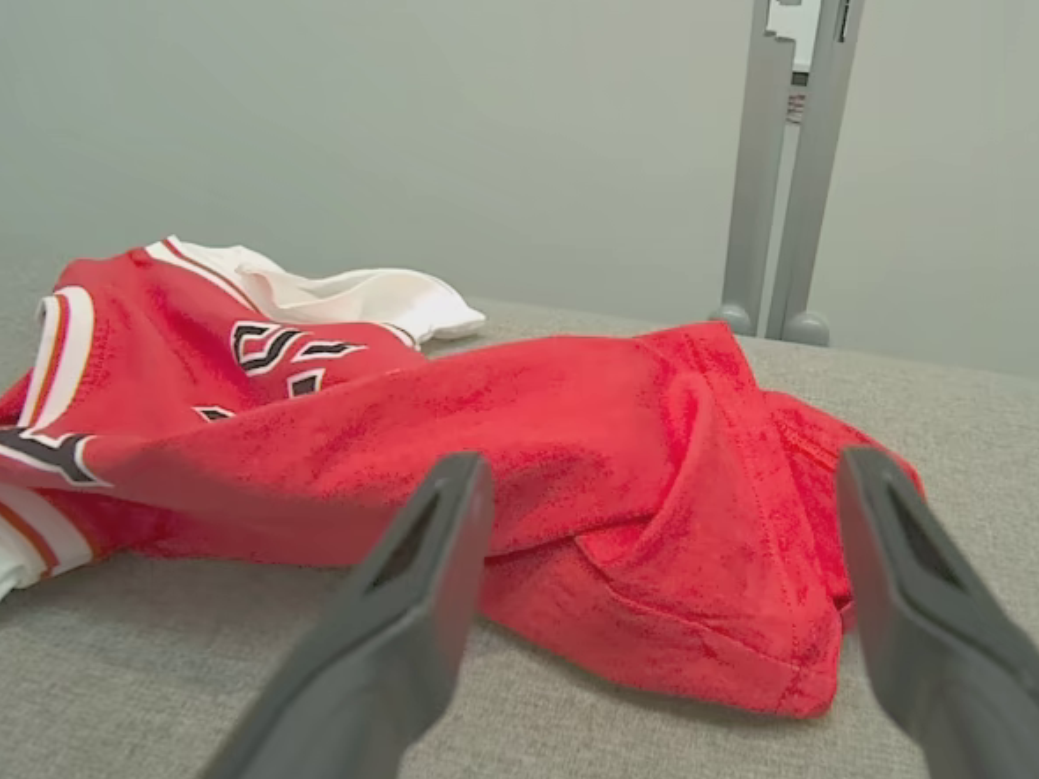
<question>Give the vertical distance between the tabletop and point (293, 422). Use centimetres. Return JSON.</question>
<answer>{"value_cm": 8.1}</answer>
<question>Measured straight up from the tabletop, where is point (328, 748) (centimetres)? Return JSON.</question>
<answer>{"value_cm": 14.1}</answer>
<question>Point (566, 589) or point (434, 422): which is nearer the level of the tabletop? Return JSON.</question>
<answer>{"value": "point (566, 589)"}</answer>
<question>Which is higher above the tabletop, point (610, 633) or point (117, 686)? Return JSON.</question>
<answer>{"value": "point (610, 633)"}</answer>
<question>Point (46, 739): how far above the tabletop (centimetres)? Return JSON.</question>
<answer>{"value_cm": 0.0}</answer>
